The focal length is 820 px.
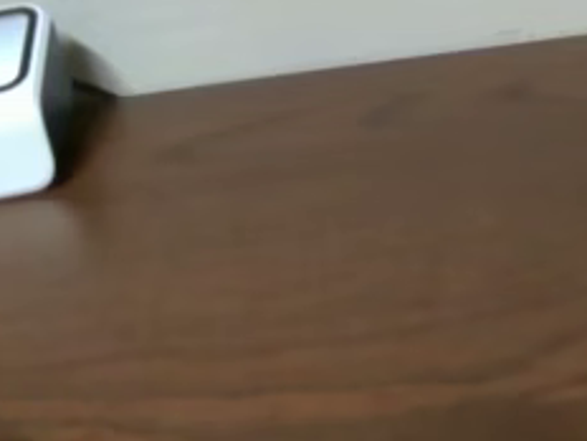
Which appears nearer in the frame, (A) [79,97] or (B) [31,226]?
(B) [31,226]

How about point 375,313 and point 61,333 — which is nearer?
point 375,313

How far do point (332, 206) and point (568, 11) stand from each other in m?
0.258

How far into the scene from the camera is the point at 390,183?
459mm

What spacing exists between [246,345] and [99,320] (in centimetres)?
8.0

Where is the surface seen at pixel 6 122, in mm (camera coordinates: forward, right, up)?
(494, -168, 58)

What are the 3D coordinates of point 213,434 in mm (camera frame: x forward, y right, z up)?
(329, -31, -84)

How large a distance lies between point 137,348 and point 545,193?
218 millimetres

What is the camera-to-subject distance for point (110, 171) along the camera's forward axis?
53.3 cm

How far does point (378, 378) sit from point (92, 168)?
0.280 m

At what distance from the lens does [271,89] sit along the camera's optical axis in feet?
1.938

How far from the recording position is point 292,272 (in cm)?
40.8

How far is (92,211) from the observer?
493mm

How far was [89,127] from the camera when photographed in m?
0.595

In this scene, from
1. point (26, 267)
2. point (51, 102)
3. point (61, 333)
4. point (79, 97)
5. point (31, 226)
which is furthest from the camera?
point (79, 97)

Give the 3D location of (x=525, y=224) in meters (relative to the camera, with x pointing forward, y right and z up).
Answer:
(0.405, 0.116, -0.002)

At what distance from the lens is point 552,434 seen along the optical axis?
29.6 centimetres

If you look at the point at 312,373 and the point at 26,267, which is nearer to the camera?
the point at 312,373

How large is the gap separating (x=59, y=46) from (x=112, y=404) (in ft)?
0.999

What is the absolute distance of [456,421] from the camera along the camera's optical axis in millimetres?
310

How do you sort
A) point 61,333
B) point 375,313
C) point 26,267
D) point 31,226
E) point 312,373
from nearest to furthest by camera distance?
1. point 312,373
2. point 375,313
3. point 61,333
4. point 26,267
5. point 31,226

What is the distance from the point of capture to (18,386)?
1.229 ft

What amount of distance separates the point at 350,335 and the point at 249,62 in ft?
1.002
